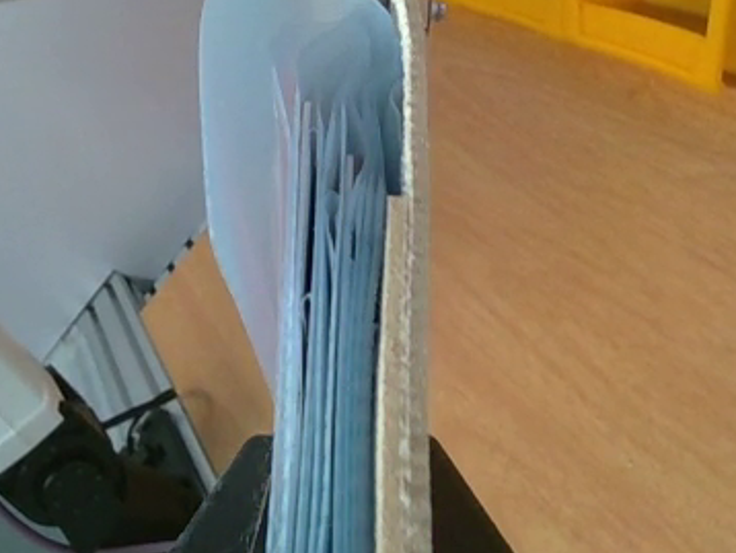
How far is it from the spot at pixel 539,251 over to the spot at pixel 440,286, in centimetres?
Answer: About 7.1 centimetres.
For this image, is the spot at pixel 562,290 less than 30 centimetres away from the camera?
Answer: No.
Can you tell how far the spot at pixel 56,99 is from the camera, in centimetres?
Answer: Looks like 70.0 centimetres.
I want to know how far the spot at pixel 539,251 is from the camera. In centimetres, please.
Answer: 48.7 centimetres from the camera.
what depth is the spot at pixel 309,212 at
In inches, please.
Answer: The depth is 3.0 inches.
